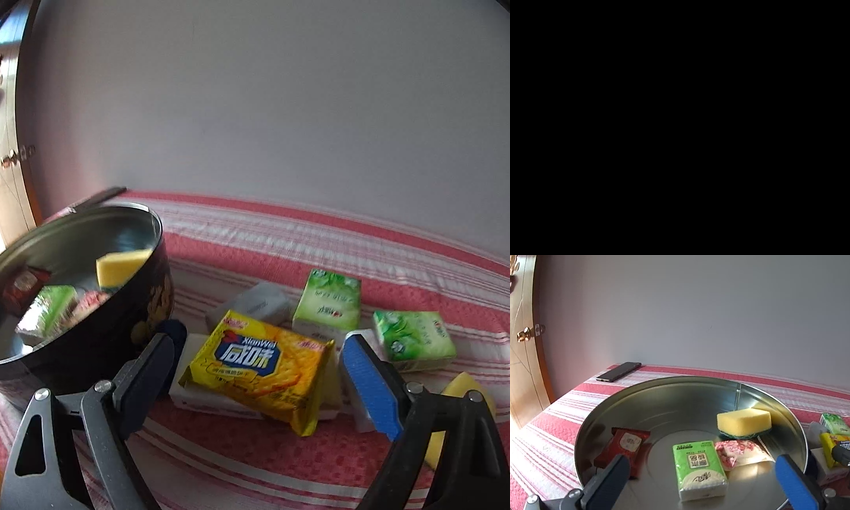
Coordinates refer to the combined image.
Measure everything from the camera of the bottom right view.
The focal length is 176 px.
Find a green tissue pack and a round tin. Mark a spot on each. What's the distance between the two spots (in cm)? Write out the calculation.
Green tissue pack: at (699, 469), depth ≈ 17.5 cm
Round tin: at (798, 427), depth ≈ 18.4 cm
Offset in the image plane ≈ 12.4 cm
Depth offset = 18.4 − 17.5 = 0.9 cm
Total distance = √(offset in the image plane² + depth offset²) = √(12.4² + 0.9²) = 12.4 cm
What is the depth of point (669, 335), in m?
0.532
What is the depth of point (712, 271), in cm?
40.8
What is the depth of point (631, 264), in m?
0.415
